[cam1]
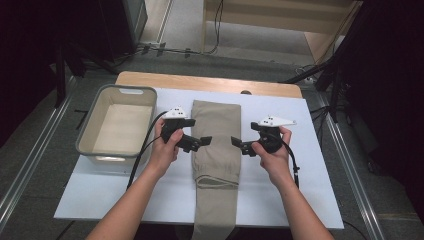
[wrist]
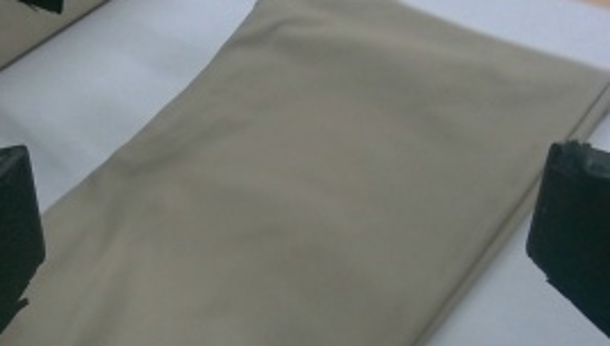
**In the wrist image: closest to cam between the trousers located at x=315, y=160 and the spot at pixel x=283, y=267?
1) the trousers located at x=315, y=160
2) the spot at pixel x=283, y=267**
2

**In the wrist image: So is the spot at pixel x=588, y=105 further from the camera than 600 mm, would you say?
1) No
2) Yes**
1

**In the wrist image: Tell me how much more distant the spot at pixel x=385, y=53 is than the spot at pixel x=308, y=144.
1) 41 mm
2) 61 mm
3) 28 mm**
1

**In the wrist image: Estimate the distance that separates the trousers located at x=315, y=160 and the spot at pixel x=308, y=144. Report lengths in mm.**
11 mm

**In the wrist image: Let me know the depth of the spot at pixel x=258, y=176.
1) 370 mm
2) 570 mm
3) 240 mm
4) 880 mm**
3

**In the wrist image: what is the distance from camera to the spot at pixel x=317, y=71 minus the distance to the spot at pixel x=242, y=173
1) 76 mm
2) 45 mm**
2

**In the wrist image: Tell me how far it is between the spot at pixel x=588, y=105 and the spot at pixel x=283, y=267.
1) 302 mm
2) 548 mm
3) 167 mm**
3

